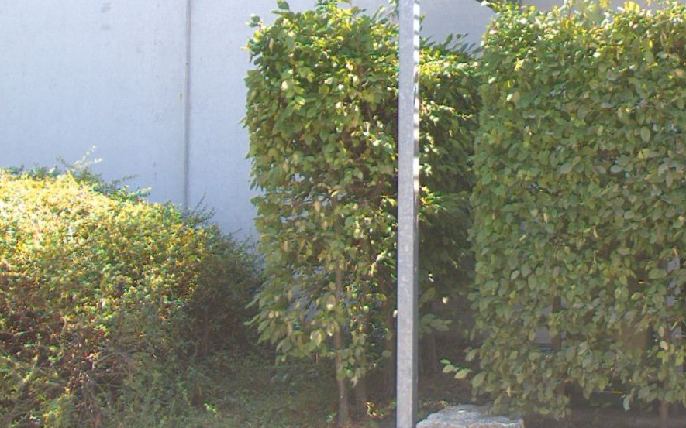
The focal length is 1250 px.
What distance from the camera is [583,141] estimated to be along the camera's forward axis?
17.6 ft

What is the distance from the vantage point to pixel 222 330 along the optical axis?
7.34 m

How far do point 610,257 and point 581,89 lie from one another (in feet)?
2.36

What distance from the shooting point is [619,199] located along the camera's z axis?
5324 millimetres

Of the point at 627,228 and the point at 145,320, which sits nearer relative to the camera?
the point at 627,228

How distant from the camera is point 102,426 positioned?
618 centimetres

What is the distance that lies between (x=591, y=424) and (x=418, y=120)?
1.83 meters

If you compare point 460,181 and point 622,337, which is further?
point 460,181

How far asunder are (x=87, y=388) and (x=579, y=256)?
258cm

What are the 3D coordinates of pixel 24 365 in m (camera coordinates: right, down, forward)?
(-1.50, 0.68, 6.22)

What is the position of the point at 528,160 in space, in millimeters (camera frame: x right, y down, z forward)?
(813, -223, 5467)

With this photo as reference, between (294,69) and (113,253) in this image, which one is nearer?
(294,69)

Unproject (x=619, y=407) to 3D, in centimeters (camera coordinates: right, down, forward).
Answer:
(137, 92, 616)

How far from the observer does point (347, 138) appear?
6.08 meters

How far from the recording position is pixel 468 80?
21.1 feet

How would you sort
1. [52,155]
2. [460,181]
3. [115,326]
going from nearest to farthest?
[115,326] → [460,181] → [52,155]

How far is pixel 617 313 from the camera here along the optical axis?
534cm

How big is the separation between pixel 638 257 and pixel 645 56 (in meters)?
0.84

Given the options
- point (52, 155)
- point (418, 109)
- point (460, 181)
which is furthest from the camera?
point (52, 155)

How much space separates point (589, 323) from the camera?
5.44 meters

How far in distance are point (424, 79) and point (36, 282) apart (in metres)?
2.11

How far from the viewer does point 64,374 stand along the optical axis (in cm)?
616

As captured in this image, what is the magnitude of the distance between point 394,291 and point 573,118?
5.30 ft
